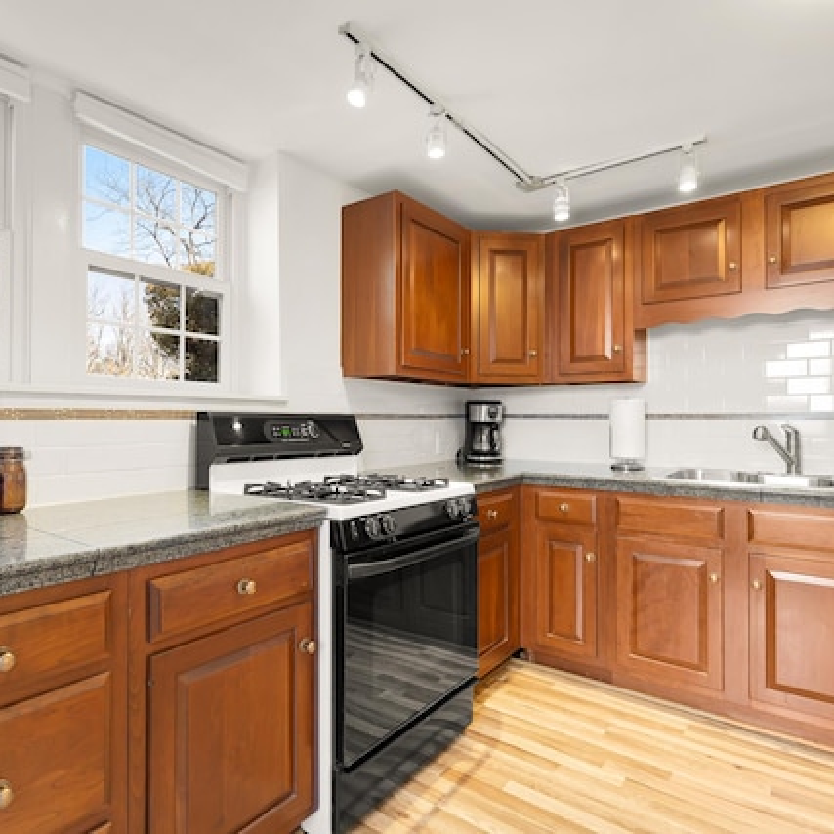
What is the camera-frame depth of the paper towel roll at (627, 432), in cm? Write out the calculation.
Opposite edges: (626, 398), (628, 465)
Physical span across the line of sight: about 33.2 cm
Span in the image = sqrt((628 - 626)^2 + (465 - 398)^2) = 67 px
Focal length: about 600 px
Distance from the camera = focal length * physical span / span in the image = 600 * 33.2 / 67 = 297.3 cm
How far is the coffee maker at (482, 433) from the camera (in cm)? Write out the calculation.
Opposite edges: (481, 400), (481, 465)
Physical span across the line of sight: about 36.3 cm
Span in the image = 465 - 400 = 65 px
Distance from the camera = focal length * physical span / span in the image = 600 * 36.3 / 65 = 335.1 cm
